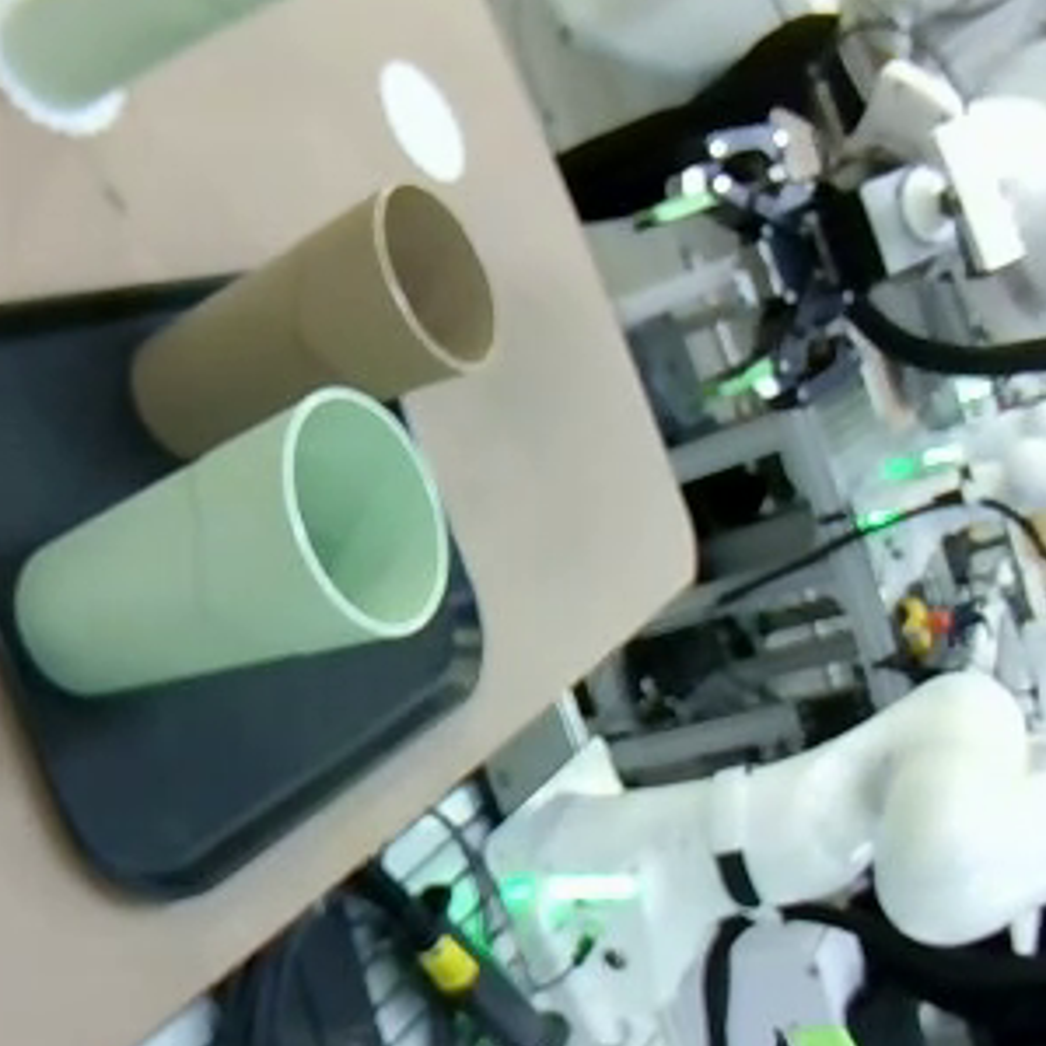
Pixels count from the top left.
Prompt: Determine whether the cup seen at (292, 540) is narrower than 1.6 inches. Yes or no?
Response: No

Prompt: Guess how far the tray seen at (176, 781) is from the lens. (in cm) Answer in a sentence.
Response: Looking through the camera, the tray seen at (176, 781) is about 54.8 centimeters away.

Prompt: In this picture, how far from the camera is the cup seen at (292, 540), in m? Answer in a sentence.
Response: The z-distance from the camera to the cup seen at (292, 540) is 0.394 meters.

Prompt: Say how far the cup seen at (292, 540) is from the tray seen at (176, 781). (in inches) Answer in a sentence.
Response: The real-world distance between the cup seen at (292, 540) and the tray seen at (176, 781) is approximately 7.5 inches.

